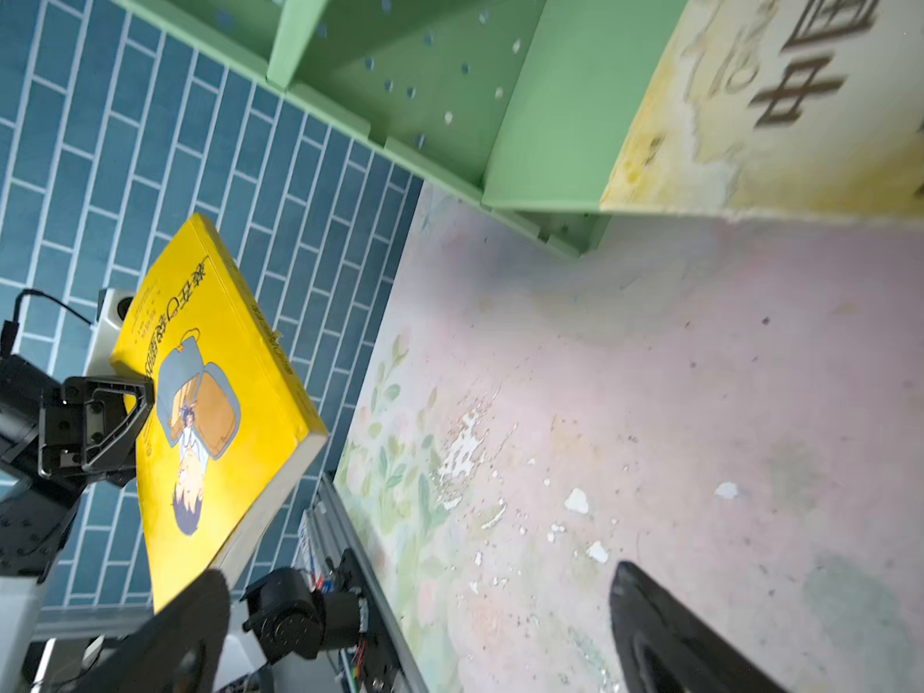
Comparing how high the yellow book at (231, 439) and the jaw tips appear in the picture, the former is higher.
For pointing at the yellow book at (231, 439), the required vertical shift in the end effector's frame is down.
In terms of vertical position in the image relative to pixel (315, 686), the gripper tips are further up.
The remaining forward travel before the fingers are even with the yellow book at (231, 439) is 9 cm.
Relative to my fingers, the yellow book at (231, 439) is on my left.
